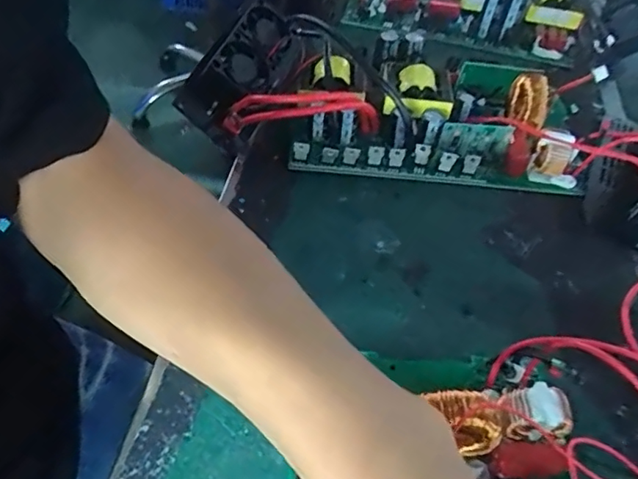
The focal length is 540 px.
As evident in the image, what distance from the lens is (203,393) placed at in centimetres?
26.1

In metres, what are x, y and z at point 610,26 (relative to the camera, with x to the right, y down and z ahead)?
(0.226, -0.165, 0.419)

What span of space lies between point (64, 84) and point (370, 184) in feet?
0.624

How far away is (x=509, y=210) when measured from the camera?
1.129 feet

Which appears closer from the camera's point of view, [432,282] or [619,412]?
[619,412]

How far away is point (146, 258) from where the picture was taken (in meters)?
0.229

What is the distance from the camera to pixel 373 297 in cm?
30.8

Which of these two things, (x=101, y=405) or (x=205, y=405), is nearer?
(x=205, y=405)

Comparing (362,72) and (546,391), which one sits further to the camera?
(362,72)

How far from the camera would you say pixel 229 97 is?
1.196 ft

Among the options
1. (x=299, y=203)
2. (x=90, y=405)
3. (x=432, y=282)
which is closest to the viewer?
(x=432, y=282)

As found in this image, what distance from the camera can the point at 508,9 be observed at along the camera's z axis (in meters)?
0.447

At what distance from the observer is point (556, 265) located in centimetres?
32.4

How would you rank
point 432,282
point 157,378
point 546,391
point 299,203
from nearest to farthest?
point 546,391
point 157,378
point 432,282
point 299,203

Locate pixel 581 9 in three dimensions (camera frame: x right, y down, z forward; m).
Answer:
(0.209, -0.182, 0.431)

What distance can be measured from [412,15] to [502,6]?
0.075m

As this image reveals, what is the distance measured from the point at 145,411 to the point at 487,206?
233 millimetres

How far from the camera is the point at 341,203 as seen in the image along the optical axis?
34.4cm

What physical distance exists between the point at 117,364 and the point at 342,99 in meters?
0.277

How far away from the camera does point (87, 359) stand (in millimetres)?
427

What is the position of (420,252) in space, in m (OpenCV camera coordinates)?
(0.061, 0.008, 0.326)

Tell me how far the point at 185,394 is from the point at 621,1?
41.5 cm

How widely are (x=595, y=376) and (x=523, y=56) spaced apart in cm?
29.4
